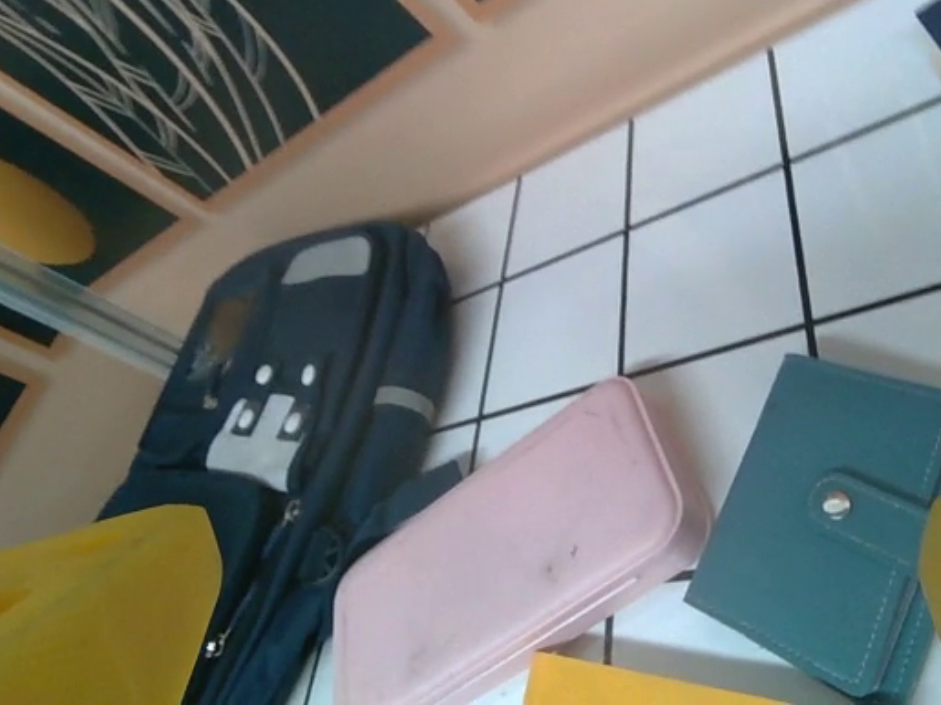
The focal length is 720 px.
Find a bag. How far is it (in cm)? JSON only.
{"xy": [289, 422], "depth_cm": 47.4}
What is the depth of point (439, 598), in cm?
32.7
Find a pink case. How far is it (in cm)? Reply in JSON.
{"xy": [581, 517], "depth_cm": 30.1}
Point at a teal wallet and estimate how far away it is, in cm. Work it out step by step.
Location: (810, 559)
Opposite edges: (792, 661), (900, 380)
Size in pixels = sqrt((900 - 792)^2 + (661 - 380)^2) = 301 px
Actual size ≈ 10.3 cm
Depth = focal length * actual size / size in pixels = 720 * 10.3 / 301 = 24.6 cm
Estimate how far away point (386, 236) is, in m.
0.511
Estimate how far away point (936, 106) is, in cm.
33.3
